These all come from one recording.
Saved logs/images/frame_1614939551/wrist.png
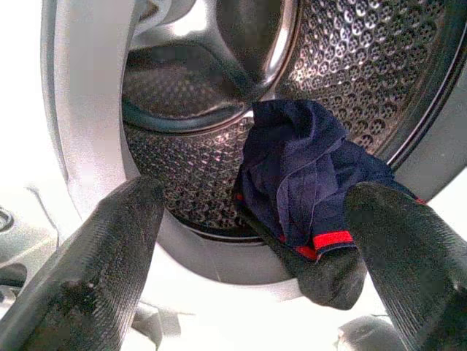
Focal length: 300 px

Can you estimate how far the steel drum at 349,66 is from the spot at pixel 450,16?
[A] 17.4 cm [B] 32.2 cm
[A]

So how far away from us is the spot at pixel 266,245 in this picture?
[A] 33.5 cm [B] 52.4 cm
[A]

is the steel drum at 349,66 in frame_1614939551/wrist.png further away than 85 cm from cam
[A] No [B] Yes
[A]

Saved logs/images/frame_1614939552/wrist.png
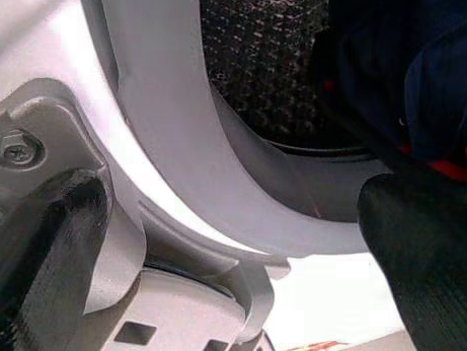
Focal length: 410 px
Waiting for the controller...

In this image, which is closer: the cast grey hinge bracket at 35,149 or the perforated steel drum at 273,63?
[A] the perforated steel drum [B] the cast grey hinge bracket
[B]

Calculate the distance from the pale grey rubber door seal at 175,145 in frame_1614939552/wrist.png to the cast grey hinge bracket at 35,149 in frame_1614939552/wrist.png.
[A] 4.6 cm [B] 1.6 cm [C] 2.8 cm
[A]

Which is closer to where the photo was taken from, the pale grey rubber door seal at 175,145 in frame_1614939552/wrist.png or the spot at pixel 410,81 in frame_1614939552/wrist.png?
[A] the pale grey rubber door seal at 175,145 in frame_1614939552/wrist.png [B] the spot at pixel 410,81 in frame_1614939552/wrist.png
[A]

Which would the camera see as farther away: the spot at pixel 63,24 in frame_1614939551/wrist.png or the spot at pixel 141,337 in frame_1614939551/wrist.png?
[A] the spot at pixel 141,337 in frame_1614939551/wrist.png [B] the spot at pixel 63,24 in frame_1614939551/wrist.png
[A]

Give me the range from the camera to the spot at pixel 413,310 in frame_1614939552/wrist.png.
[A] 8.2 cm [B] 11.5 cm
[A]

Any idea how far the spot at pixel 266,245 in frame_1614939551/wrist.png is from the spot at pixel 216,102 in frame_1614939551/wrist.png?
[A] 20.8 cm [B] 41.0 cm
[B]

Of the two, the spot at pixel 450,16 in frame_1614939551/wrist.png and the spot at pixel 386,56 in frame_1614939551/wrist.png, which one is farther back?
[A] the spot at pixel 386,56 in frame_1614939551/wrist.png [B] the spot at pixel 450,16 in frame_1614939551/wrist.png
[A]

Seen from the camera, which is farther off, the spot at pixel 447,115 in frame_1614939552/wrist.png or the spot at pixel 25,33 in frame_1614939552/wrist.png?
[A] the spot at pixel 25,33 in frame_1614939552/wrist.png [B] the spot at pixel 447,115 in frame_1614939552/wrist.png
[B]

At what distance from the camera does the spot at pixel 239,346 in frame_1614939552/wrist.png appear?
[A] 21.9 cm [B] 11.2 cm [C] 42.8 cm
[A]

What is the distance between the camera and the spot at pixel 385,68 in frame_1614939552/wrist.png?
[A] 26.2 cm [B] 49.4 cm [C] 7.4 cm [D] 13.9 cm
[A]

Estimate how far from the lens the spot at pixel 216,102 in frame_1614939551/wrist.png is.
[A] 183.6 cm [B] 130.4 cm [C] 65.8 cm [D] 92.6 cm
[C]

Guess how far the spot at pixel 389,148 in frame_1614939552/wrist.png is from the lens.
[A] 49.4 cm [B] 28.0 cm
[B]

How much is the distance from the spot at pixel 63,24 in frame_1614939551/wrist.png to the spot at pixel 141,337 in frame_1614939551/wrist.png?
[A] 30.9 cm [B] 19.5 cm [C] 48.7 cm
[B]

